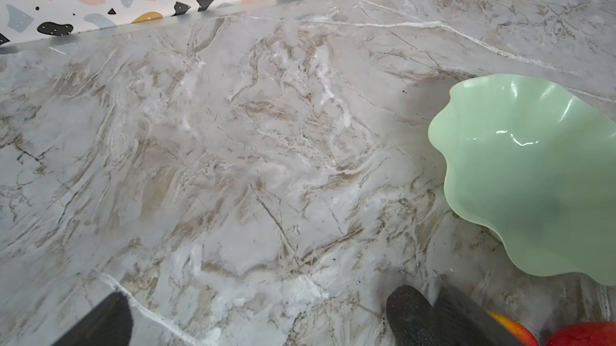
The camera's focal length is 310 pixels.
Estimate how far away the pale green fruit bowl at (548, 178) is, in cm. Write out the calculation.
Actual size: about 18.0 cm
Edges: (496, 234), (602, 113)
Size in the image = sqrt((602 - 496)^2 + (234 - 113)^2) = 161 px
Depth = focal length * actual size / size in the image = 310 * 18.0 / 161 = 34.7 cm
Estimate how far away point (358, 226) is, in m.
0.354
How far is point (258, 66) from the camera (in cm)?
46.7
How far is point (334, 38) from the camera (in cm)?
49.8
